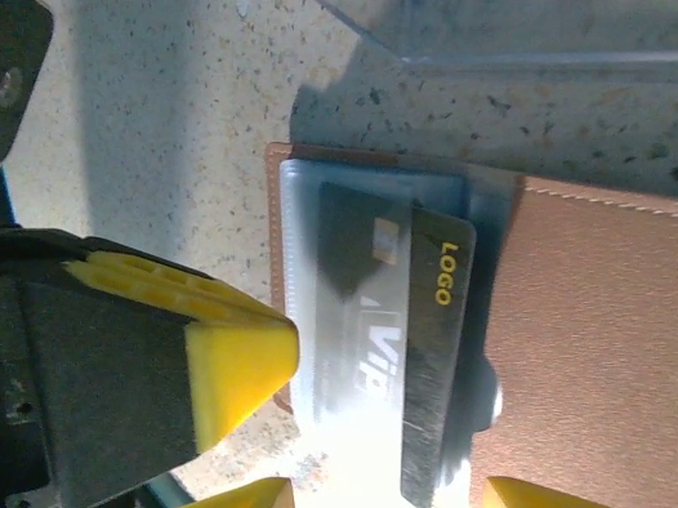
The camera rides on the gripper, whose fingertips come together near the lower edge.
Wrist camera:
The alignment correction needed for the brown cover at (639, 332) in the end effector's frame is 54 millimeters to the right and 22 millimeters up.
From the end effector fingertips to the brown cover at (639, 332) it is 63 millimeters.
